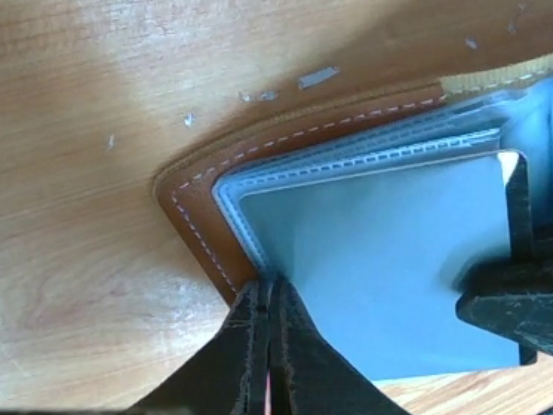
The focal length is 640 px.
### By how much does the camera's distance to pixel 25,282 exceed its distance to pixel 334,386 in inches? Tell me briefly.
Around 1.4 inches deeper.

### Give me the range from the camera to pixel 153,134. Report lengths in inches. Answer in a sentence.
The depth is 4.5 inches.

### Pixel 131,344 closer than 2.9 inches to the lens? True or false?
False

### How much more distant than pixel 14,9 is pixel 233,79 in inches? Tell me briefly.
Approximately 1.0 inches.

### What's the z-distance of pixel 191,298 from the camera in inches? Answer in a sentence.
It's 5.7 inches away.

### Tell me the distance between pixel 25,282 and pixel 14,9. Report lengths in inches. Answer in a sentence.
My estimate is 2.1 inches.

